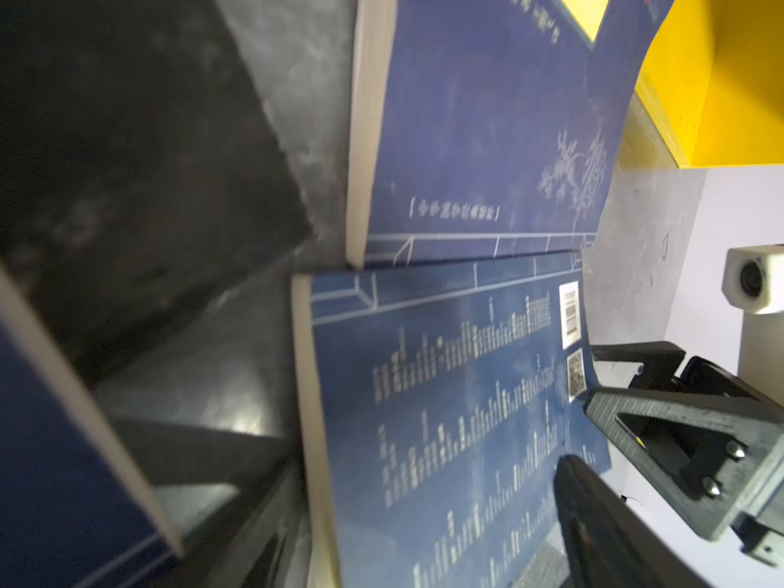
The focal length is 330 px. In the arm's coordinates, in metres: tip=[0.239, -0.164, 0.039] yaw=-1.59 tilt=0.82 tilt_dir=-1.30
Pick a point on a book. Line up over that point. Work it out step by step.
Book: at (443, 356)
Going straight down, the gripper lands at: (403, 468)
Gap right in the image: about 0.024 m
Gap up in the image: about 0.024 m
Image right, in the arm's axes = (cos(yaw), sin(yaw)) = (cos(-1.59), sin(-1.59)) = (-0.019, -1.000)
Image up, in the arm's axes = (-sin(yaw), cos(yaw)) = (1.000, -0.019)
Move = gap right * image right + gap up * image up = 0.024 * (-0.019, -1.000) + 0.024 * (1.000, -0.019) = (0.024, -0.024) m
Target = tip + move = (0.239, -0.164) + (0.024, -0.024) = (0.263, -0.188) m
Distance to move = sqrt(0.024^2 + (-0.024)^2) = 0.034 m
Lined up before moving (within 0.02 m)? 0.034 >= 0.02, so no
